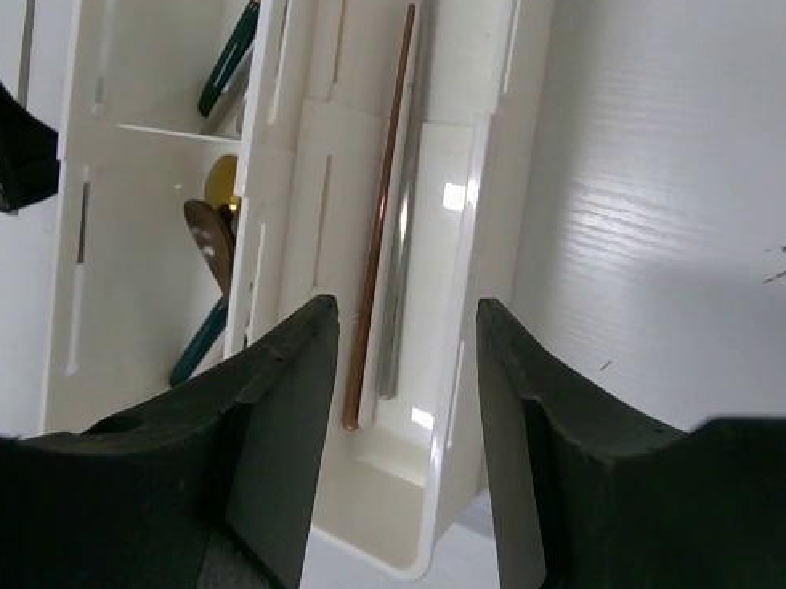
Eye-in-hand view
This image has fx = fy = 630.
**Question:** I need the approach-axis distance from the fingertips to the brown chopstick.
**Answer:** 79 mm

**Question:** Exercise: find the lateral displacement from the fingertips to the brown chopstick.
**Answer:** 34 mm left

